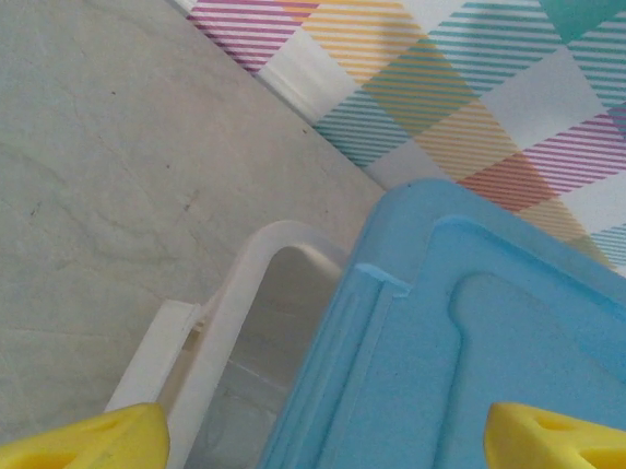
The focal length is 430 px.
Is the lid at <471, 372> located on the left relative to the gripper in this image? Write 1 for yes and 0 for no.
0

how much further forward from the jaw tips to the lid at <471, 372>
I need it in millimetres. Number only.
66

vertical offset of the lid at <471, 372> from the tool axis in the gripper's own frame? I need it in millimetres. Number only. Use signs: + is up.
-41

